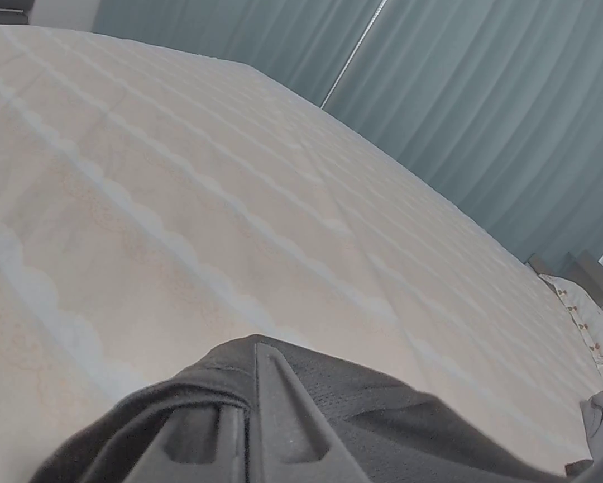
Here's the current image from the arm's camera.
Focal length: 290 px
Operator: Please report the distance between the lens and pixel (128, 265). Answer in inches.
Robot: Maybe 5.2in.
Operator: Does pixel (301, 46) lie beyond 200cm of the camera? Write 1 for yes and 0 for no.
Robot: 0
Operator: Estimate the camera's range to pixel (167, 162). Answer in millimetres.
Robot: The depth is 215mm.
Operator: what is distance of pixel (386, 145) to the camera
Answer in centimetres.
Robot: The depth is 125.6cm.
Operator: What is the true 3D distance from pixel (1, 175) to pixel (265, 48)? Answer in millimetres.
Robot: That's roughly 1359mm.
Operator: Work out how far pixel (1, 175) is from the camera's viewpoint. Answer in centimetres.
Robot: 10.7cm.
